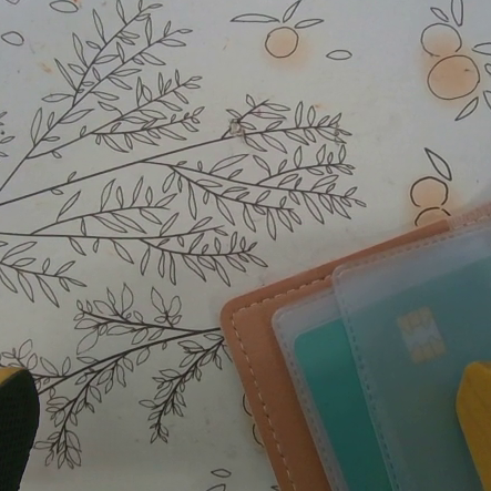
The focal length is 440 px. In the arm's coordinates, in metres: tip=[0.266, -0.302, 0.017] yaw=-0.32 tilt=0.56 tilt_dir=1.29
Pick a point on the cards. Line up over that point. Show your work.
Cards: at (353, 402)
Going straight down, the gripper lands at: (246, 378)
Offset right in the picture ≈ 0.022 m
Offset up in the picture ≈ -0.004 m
Picture right, in the arm's axes = (cos(yaw), sin(yaw)) = (cos(-0.32), sin(-0.32)) = (0.949, -0.315)
Picture up, in the arm's axes = (-sin(yaw), cos(yaw)) = (0.315, 0.949)
Move = offset right * picture right + offset up * picture up = 0.022 * (0.949, -0.315) + (-0.004) * (0.315, 0.949) = (0.020, -0.011) m
New position = tip + move = (0.266, -0.302) + (0.020, -0.011) = (0.286, -0.313) m
Length of the move = sqrt(0.020^2 + (-0.011)^2) = 0.023 m
Already lined up (within 0.02 m)? 0.023 >= 0.02, so no
